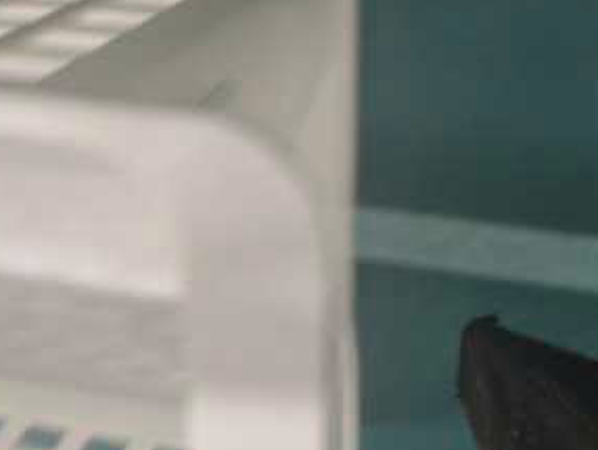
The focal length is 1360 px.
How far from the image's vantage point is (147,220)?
295mm

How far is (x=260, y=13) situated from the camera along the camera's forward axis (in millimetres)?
214

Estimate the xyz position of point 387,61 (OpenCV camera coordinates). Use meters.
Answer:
(0.017, -0.031, 0.265)

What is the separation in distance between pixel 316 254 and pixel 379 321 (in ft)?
0.444

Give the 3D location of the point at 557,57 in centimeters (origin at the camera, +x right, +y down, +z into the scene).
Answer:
(4.7, -3.0, 25.7)

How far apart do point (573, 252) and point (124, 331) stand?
0.102 metres

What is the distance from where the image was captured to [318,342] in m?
0.163

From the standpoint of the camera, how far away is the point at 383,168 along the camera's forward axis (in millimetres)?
275

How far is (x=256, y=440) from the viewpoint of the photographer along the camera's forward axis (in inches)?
6.79

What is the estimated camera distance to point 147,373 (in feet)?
1.023

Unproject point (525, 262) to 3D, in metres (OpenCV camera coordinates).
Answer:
(0.045, 0.008, 0.275)

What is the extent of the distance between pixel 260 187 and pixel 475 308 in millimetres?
138

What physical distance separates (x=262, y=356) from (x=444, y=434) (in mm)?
140

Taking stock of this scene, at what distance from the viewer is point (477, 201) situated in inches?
10.74

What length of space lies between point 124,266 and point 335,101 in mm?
68

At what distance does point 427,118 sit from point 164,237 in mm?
65

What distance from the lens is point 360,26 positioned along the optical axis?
0.264m

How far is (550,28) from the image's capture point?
25.5 cm
